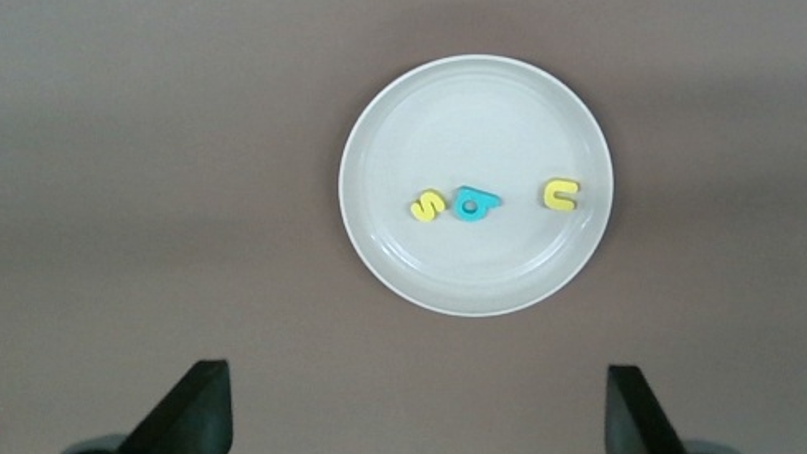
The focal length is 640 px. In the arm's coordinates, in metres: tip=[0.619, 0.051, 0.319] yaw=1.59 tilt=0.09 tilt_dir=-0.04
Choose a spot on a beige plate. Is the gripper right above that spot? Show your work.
Beige plate: at (462, 109)
Where the gripper would land: (449, 138)
Error right in the image ≈ 0.010 m
Error up in the image ≈ 0.022 m
Image right, in the arm's axes = (cos(yaw), sin(yaw)) = (cos(1.59), sin(1.59)) = (-0.019, 1.000)
Image up, in the arm's axes = (-sin(yaw), cos(yaw)) = (-1.000, -0.019)
Move = error right * image right + error up * image up = 0.010 * (-0.019, 1.000) + 0.022 * (-1.000, -0.019) = (-0.022, 0.010) m
Target = tip + move = (0.619, 0.051) + (-0.022, 0.010) = (0.597, 0.061) m
Length of the move = sqrt((-0.022)^2 + 0.010^2) = 0.024 m
Lined up (within 0.02 m)? 0.024 >= 0.02, so no
